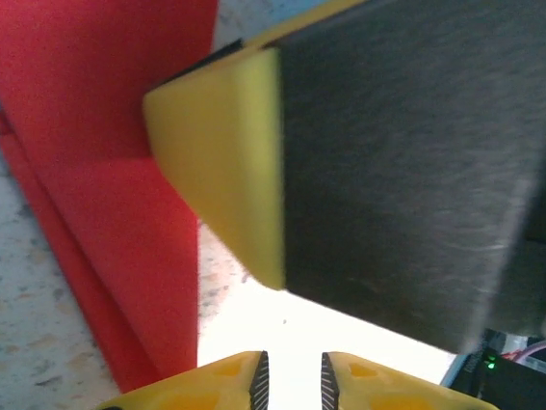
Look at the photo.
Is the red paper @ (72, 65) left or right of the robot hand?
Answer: left
